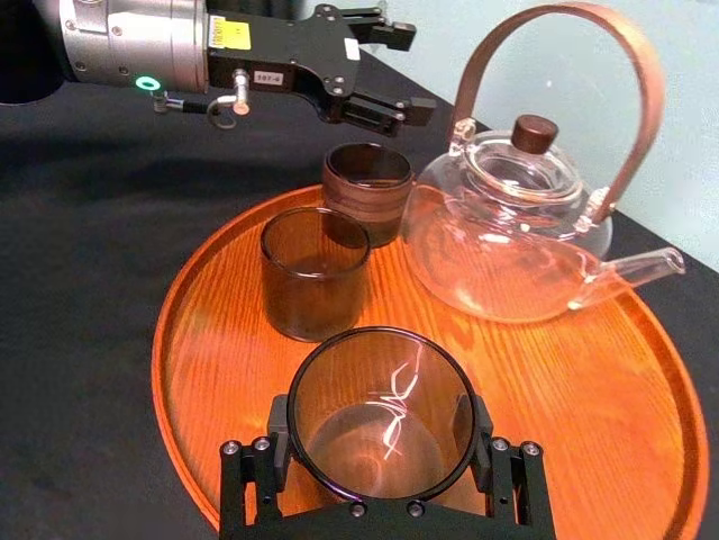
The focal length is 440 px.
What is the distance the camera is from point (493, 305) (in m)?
0.29

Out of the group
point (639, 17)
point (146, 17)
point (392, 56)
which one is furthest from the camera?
point (392, 56)

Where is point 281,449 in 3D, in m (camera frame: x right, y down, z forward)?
(-0.029, 0.061, 0.156)

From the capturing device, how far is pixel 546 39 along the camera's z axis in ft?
1.56

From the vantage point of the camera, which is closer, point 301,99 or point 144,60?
point 144,60

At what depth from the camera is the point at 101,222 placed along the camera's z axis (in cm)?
35.4

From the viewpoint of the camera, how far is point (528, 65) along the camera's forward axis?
502 mm

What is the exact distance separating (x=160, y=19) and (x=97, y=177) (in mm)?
199

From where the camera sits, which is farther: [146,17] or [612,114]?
[612,114]

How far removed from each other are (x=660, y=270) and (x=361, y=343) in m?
0.18

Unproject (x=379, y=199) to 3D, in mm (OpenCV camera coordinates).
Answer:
(12, -56, 319)

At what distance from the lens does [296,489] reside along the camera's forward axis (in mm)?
199

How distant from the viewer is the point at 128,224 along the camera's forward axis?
35.5 cm

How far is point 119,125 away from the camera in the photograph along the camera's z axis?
47.4 centimetres

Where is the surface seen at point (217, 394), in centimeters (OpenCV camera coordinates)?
(-8.1, 6.6, 24.6)

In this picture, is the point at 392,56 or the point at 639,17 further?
the point at 392,56

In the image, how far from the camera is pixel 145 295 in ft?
0.99

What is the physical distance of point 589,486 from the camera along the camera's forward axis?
0.752 ft

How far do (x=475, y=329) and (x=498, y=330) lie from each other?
16mm

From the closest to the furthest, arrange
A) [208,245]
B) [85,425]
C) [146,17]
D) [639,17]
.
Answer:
1. [85,425]
2. [146,17]
3. [208,245]
4. [639,17]

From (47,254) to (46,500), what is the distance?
18.8cm

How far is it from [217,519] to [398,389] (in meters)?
0.09

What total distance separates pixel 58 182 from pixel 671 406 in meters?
0.50
